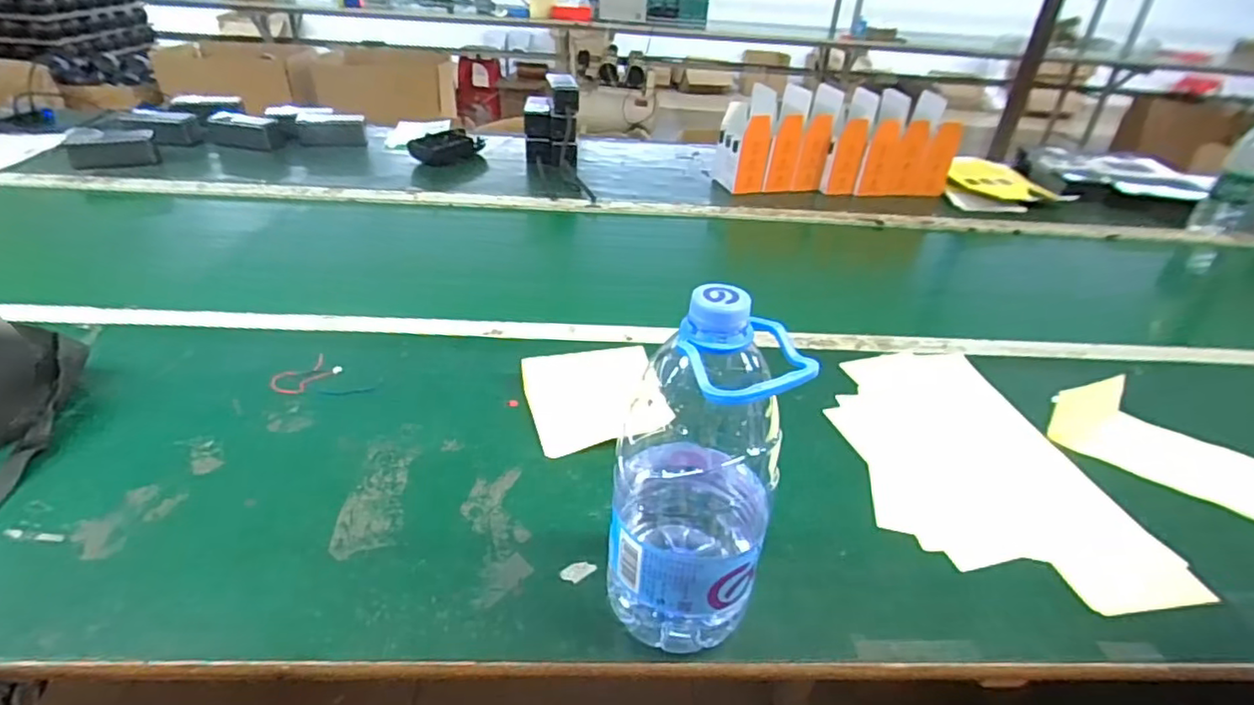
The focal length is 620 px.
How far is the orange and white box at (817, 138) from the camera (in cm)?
119.2
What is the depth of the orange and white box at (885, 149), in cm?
116.8
